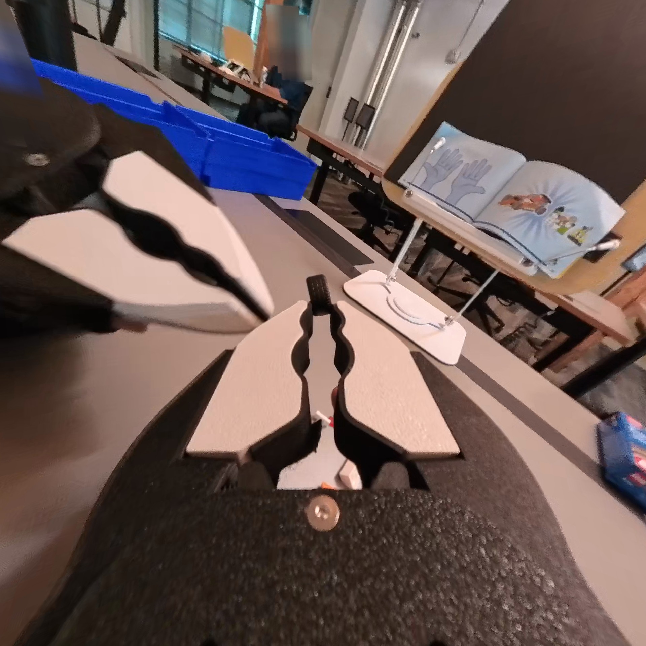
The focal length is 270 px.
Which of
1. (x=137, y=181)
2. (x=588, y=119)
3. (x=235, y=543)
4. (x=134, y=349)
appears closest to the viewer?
(x=235, y=543)

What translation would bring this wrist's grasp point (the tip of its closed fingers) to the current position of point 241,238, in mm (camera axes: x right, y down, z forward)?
(-143, -141, 334)

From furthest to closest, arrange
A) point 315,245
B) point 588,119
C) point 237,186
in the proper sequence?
1. point 237,186
2. point 315,245
3. point 588,119

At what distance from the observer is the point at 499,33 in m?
0.385

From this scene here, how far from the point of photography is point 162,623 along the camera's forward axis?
0.125 feet

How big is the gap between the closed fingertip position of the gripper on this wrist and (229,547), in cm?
11.0

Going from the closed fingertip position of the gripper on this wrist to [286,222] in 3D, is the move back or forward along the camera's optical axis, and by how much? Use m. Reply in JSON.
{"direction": "forward", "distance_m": 0.471}

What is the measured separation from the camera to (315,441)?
9.54 inches

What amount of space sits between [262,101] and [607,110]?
12.592 ft

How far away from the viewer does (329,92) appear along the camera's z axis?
4616 mm

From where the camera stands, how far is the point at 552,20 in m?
0.359

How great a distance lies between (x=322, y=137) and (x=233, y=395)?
2.375 metres

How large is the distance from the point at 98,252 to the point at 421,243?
405.3 centimetres

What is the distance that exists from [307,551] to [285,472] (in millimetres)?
190

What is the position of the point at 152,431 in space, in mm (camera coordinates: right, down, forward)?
(-43, 27, 68)

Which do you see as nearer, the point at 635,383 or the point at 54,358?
the point at 54,358

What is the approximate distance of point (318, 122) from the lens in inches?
194.36

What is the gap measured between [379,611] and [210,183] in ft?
2.296

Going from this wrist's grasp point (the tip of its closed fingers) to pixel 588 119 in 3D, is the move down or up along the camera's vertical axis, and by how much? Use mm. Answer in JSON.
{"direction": "up", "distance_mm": 243}

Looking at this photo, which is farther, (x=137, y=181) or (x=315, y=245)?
(x=315, y=245)

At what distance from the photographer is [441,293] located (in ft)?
8.623

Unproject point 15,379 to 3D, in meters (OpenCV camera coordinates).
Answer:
(-0.220, 0.040, 0.194)

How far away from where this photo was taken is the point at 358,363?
0.089 m

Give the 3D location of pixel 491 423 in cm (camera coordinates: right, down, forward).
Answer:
(4.4, 2.6, 7.1)

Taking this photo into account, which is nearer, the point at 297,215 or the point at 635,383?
the point at 297,215

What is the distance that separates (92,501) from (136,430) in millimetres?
46

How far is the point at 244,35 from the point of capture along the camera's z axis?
2.490 m
